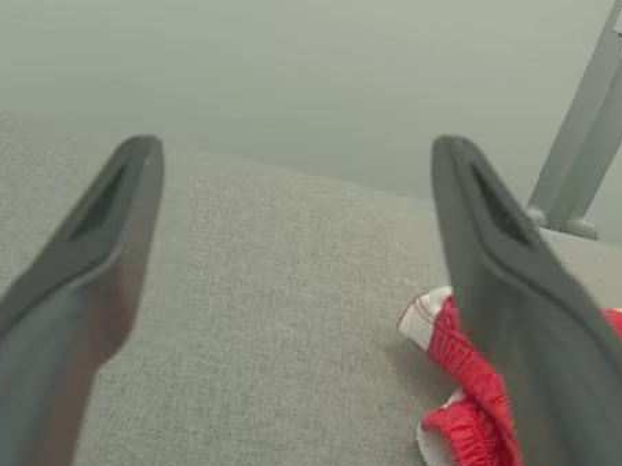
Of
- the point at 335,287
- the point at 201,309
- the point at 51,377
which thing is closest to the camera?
the point at 51,377

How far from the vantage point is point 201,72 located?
730 mm

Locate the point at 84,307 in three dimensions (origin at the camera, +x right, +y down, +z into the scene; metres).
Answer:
(-0.025, 0.008, 0.075)

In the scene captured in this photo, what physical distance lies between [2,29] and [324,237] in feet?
1.68

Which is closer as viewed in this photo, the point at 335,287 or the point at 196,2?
the point at 335,287

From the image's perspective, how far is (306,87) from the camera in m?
0.74

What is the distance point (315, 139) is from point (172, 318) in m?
0.48

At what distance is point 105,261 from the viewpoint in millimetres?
79

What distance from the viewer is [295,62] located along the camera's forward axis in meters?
0.72

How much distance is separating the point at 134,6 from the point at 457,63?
0.36 m

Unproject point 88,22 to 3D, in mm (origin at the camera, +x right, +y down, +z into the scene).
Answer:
(-244, -230, 700)

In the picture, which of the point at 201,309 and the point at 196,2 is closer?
the point at 201,309

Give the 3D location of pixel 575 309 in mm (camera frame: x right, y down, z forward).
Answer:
(29, 8, 76)

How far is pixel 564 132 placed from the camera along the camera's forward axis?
76.9 cm

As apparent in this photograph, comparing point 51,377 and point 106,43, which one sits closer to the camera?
point 51,377

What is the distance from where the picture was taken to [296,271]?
37.4 cm

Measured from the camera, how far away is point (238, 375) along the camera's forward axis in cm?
30.3

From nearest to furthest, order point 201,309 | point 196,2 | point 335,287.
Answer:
1. point 201,309
2. point 335,287
3. point 196,2

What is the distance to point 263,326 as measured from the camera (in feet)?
1.08

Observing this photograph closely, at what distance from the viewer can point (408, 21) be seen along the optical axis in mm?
698

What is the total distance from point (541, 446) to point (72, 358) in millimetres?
50

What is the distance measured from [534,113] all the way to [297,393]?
0.56 metres

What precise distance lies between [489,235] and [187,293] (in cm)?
26.7
